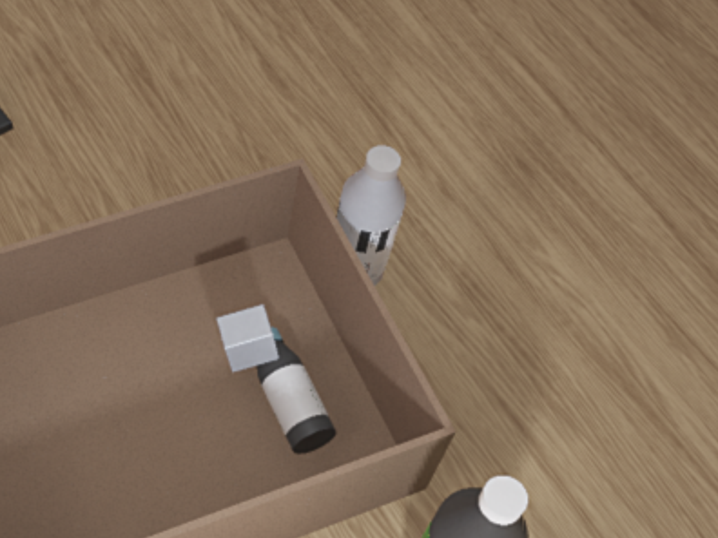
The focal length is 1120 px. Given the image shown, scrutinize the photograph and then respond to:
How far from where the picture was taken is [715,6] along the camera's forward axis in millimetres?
1427

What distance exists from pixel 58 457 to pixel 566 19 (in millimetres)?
801

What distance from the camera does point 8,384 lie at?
3.296 feet

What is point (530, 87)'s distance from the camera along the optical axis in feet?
4.30

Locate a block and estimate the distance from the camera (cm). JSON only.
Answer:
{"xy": [247, 337], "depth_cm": 97.8}

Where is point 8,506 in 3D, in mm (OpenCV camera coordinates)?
(-303, 206, 942)

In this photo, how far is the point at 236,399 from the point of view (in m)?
1.03

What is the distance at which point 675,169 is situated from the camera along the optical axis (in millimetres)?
1271

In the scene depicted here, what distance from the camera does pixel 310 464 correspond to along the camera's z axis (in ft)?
3.31

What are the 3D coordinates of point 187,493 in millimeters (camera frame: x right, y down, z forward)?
(-150, 198, 975)

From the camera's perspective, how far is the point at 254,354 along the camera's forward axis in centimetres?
99.5

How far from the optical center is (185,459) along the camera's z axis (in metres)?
0.99
